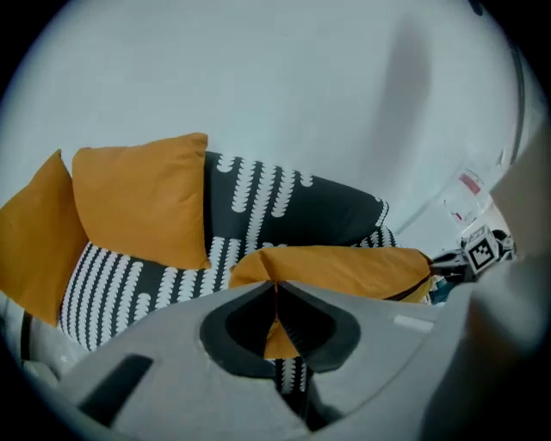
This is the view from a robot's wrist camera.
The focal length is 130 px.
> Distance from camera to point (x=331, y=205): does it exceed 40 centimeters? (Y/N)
Y
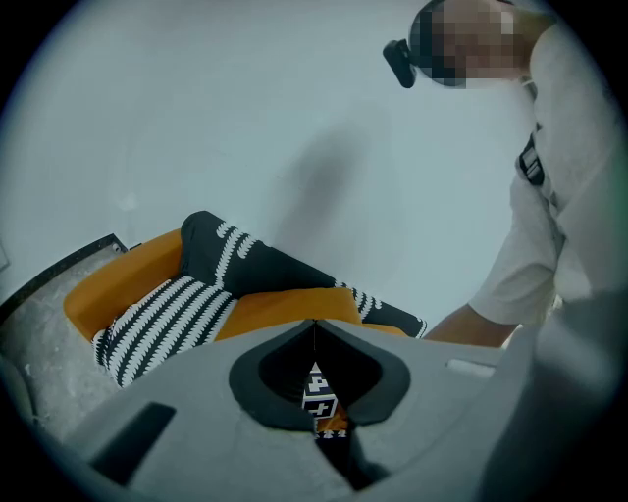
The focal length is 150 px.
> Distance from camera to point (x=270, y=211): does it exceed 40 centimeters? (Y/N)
Y
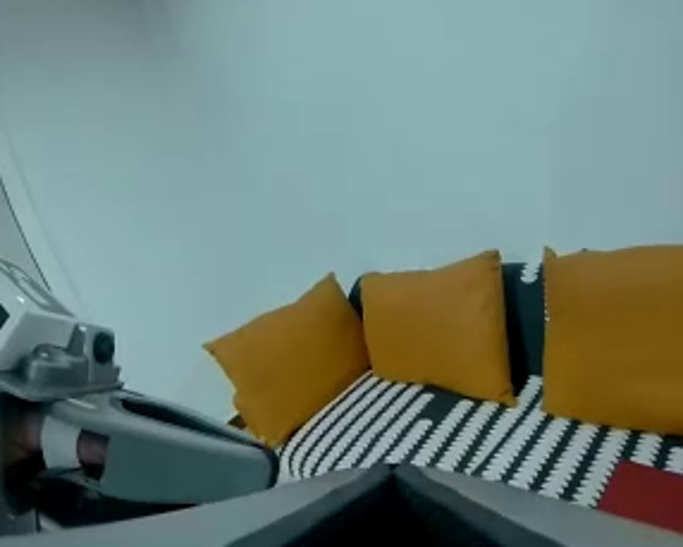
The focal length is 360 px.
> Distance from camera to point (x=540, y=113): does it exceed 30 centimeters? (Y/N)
Y
